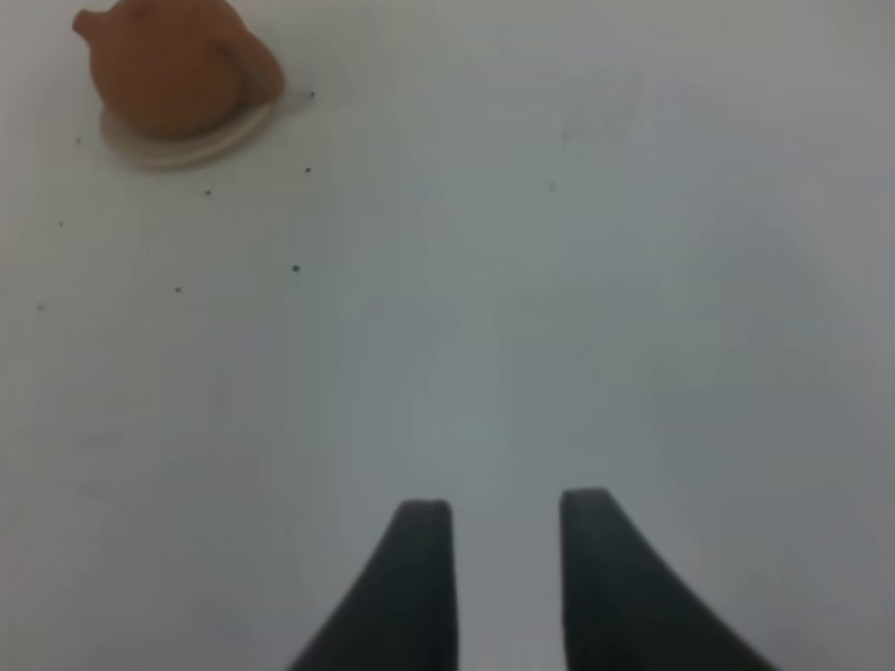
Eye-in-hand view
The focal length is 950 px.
The TCP must translate sideways to align with the teapot at 173,58, by 5.6 in to the left.
In the pointing direction, the distance still to close between the jaws and the teapot at 173,58 is 16.4 in.
